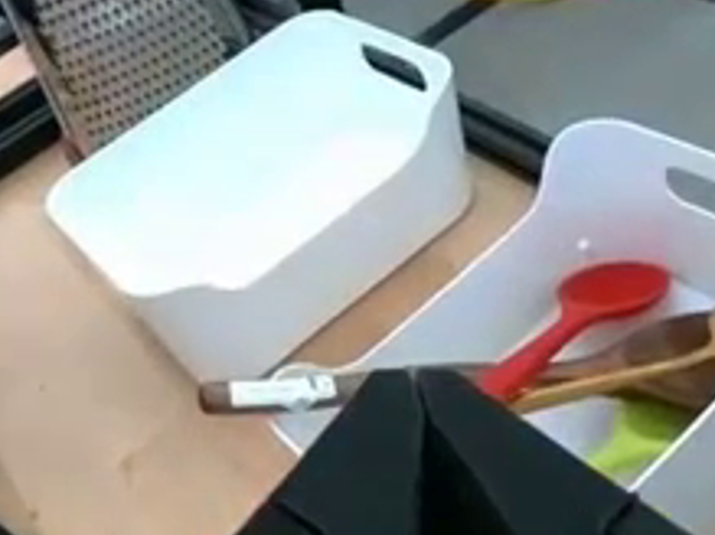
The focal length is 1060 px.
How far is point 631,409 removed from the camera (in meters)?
0.405

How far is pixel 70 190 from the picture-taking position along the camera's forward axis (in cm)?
54.5

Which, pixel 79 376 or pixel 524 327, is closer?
pixel 524 327

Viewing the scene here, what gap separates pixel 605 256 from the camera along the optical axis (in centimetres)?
48.0

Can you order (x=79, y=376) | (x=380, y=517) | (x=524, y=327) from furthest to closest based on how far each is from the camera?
1. (x=79, y=376)
2. (x=524, y=327)
3. (x=380, y=517)

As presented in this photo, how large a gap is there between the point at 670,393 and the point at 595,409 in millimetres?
28

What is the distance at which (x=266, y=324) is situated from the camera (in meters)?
0.500

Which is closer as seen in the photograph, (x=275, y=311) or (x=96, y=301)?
(x=275, y=311)

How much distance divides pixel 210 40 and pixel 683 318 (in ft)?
1.163

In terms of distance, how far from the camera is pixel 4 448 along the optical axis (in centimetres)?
54.8

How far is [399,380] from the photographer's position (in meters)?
0.104

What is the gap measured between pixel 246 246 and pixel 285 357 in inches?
4.16

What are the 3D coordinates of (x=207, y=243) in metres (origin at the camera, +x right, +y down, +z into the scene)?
(-0.087, -0.014, 0.598)

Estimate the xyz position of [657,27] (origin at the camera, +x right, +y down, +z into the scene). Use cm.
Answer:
(61.8, -49.8, 219.9)

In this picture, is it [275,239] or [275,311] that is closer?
[275,311]

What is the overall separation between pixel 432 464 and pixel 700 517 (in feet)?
1.018

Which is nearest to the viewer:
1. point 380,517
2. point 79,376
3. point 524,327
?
point 380,517

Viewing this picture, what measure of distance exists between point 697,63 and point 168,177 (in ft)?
5.624

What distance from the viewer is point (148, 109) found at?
0.656m

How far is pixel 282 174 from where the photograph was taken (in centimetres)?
61.4

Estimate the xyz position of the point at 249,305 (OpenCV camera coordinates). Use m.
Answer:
(-0.051, 0.017, 0.488)

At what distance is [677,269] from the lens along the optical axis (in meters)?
0.464
